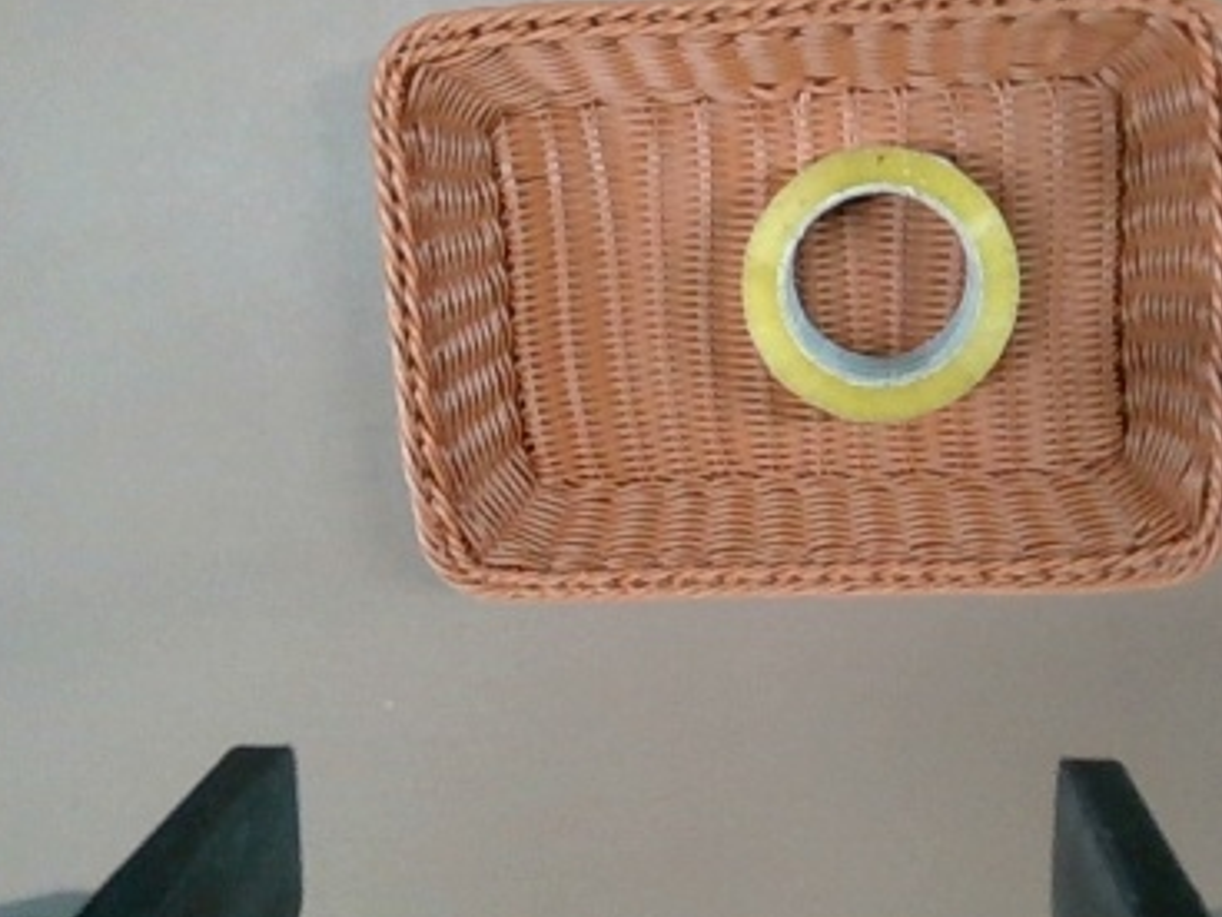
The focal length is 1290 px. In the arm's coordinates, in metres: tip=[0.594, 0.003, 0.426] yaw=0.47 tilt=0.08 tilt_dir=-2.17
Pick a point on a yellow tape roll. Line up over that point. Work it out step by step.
Yellow tape roll: pixel (858, 387)
Spot straight below the gripper: (801, 377)
Offset right in the image ≈ 0.024 m
Offset up in the image ≈ -0.004 m
Image right, in the arm's axes = (cos(yaw), sin(yaw)) = (cos(0.47), sin(0.47)) = (0.892, 0.453)
Image up, in the arm's axes = (-sin(yaw), cos(yaw)) = (-0.453, 0.892)
Move = offset right × image right + offset up × image up = 0.024 × (0.892, 0.453) + (-0.004) × (-0.453, 0.892) = (0.023, 0.007) m
Target = tip + move = (0.594, 0.003) + (0.023, 0.007) = (0.617, 0.010) m
Distance to move = √(0.023² + 0.007²) = 0.024 m
Lined up before the move (within 0.02 m)? 0.024 ≥ 0.02, so no
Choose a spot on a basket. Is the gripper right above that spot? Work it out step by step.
Basket: pixel (586, 161)
Spot straight below the gripper: (801, 377)
Offset right in the image ≈ -0.096 m
Offset up in the image ≈ 0.091 m
Image right, in the arm's axes = (cos(yaw), sin(yaw)) = (cos(0.47), sin(0.47)) = (0.892, 0.453)
Image up, in the arm's axes = (-sin(yaw), cos(yaw)) = (-0.453, 0.892)
Move = offset right × image right + offset up × image up = -0.096 × (0.892, 0.453) + 0.091 × (-0.453, 0.892) = (-0.127, 0.038) m
Target = tip + move = (0.594, 0.003) + (-0.127, 0.038) = (0.467, 0.041) m
Distance to move = √((-0.127)² + 0.038²) = 0.133 m
Lined up (within 0.02 m)? 0.133 ≥ 0.02, so no
